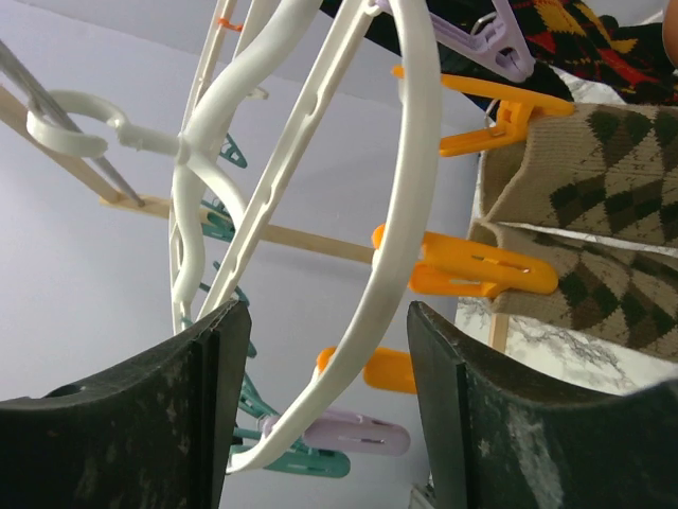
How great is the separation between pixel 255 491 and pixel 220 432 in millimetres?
744

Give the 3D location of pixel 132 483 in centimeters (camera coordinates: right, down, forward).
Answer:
(-3.5, 3.7, 6.8)

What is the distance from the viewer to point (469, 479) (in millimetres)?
74

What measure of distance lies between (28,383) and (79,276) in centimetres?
19.1

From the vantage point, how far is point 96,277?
0.711 meters

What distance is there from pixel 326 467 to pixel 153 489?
0.209 meters

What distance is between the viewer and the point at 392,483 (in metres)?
0.812

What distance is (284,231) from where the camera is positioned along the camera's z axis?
1.862ft

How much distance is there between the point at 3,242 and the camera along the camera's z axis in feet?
2.250

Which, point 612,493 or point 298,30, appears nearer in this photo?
point 612,493

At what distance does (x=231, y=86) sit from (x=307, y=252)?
533 millimetres

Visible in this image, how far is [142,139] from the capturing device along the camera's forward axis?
27.9 cm

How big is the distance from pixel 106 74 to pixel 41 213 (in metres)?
0.273

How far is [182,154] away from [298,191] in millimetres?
512

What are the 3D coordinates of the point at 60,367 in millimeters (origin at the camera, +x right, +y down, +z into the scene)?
(-473, 184, 689)

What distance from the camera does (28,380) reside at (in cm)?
67.8

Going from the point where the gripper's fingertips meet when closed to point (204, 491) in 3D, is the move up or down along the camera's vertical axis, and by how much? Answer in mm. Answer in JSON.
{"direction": "down", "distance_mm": 37}

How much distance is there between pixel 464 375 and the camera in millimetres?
81

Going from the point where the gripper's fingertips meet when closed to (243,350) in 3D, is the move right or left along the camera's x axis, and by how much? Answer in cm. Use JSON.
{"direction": "left", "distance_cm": 2.7}

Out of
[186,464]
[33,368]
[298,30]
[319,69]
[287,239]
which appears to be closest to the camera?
[186,464]

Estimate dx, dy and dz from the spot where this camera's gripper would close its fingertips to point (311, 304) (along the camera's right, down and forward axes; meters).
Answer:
(-0.052, 0.070, 0.639)

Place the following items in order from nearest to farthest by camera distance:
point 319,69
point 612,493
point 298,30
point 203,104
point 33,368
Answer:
1. point 612,493
2. point 319,69
3. point 298,30
4. point 203,104
5. point 33,368

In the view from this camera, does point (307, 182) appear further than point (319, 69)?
Yes

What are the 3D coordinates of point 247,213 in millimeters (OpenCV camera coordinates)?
(-59, -27, 259)

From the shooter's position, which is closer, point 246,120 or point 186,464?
point 186,464

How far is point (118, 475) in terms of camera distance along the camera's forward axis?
0.210ft

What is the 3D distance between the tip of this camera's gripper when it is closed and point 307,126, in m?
0.113
